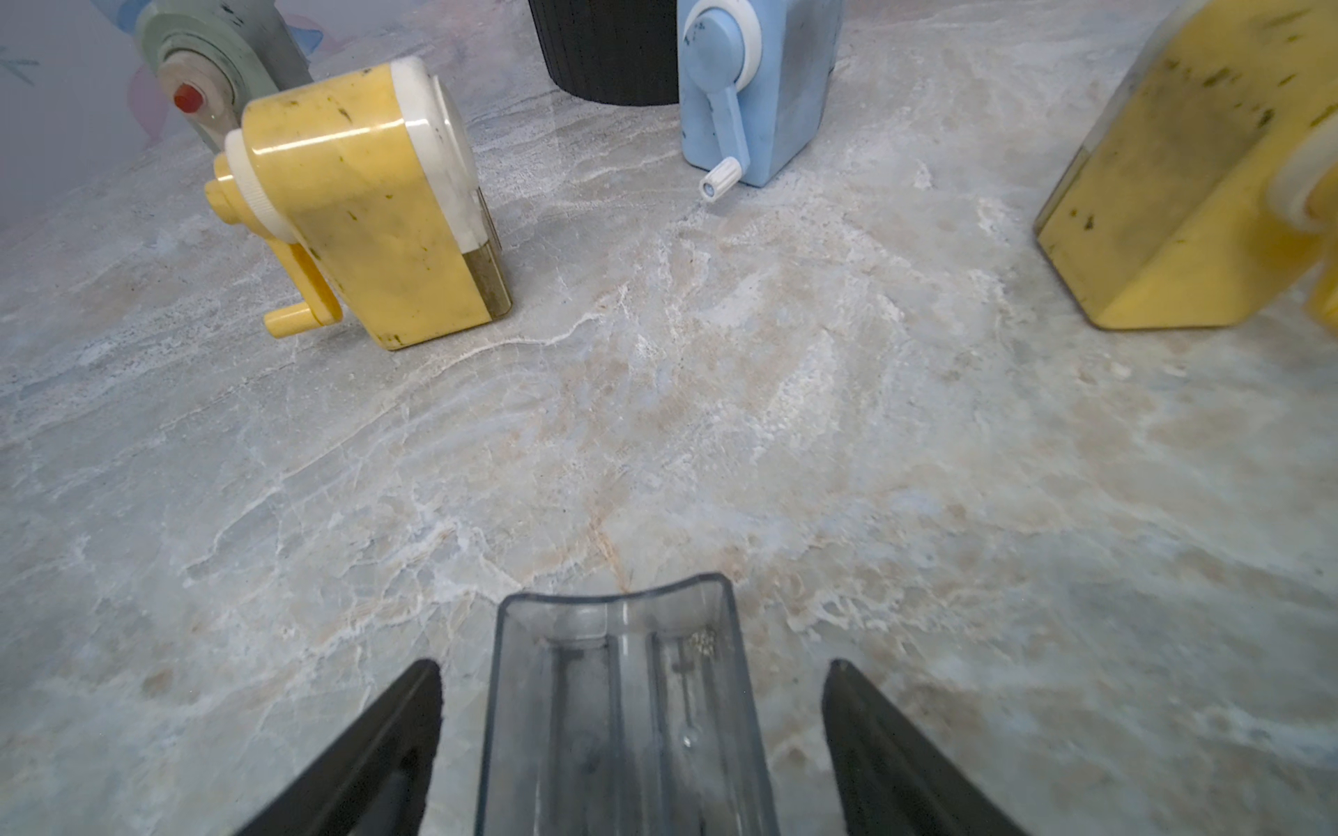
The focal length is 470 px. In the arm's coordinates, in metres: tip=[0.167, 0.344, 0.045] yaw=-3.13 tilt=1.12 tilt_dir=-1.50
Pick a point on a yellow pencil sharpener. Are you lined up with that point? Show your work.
Yellow pencil sharpener: at (345, 172)
Where the gripper would land if it went straight down: (657, 710)
Offset right in the image ≈ -0.091 m
Offset up in the image ≈ 0.132 m
Image right, in the arm's axes = (cos(yaw), sin(yaw)) = (cos(-3.13), sin(-3.13)) = (-1.000, -0.012)
Image up, in the arm's axes = (-sin(yaw), cos(yaw)) = (0.012, -1.000)
Move = offset right * image right + offset up * image up = -0.091 * (-1.000, -0.012) + 0.132 * (0.012, -1.000) = (0.093, -0.131) m
New position = tip + move = (0.167, 0.344) + (0.093, -0.131) = (0.260, 0.213) m
Length of the move = sqrt(0.093^2 + (-0.131)^2) = 0.161 m
Lined up (within 0.02 m)? 0.161 >= 0.02, so no
